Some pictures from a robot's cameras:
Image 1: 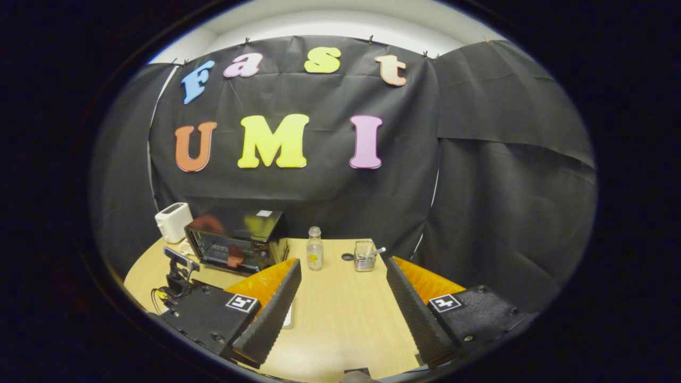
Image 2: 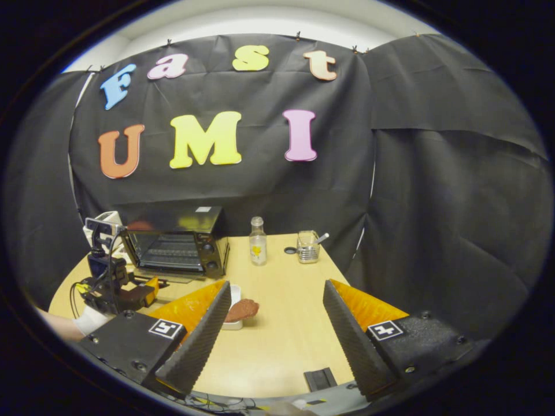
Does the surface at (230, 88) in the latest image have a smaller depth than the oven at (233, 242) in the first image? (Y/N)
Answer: N
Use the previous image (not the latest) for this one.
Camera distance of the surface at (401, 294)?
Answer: 0.095 m
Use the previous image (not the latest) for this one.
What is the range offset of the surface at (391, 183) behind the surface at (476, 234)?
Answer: 0.312 m
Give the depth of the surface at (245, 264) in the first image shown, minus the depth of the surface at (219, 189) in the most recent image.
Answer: -0.341 m
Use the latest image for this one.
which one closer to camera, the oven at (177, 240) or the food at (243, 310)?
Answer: The food
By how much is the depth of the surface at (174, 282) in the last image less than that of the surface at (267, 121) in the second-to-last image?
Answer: 0.208 m
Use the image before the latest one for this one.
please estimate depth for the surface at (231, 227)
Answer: 0.460 m
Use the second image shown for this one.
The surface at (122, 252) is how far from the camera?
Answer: 0.567 m
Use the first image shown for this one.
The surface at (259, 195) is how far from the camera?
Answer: 0.783 m
